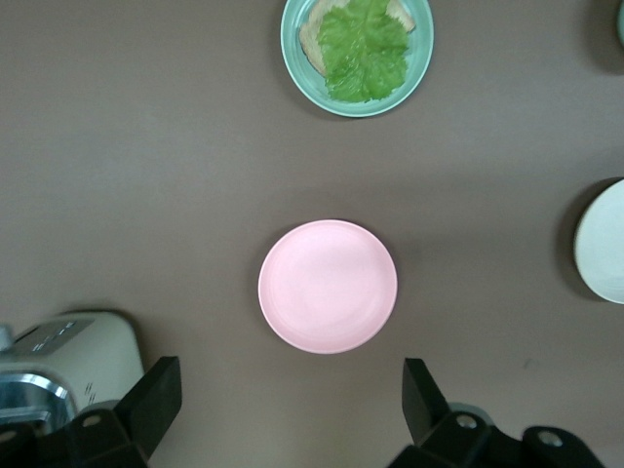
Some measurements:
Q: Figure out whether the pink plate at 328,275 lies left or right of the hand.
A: right
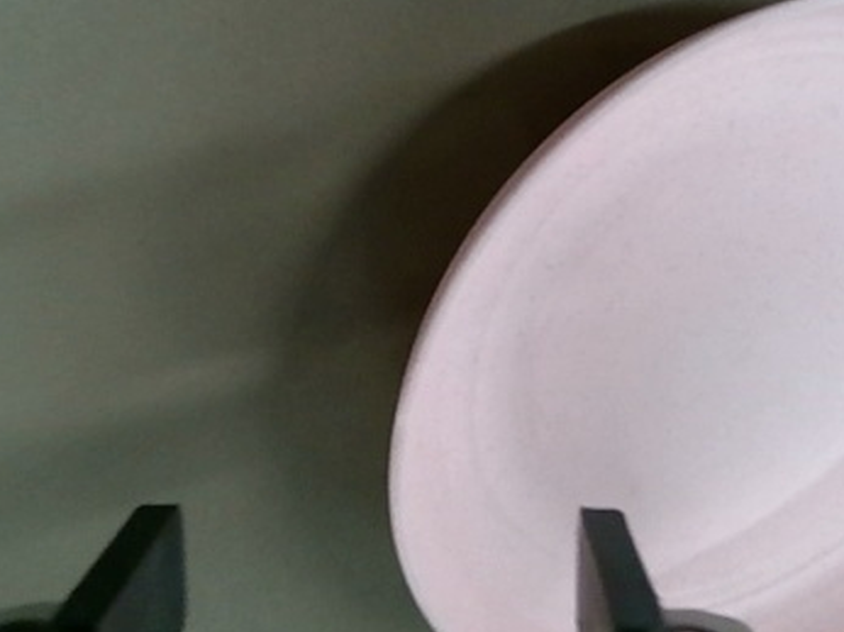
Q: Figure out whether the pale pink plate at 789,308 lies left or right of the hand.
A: right
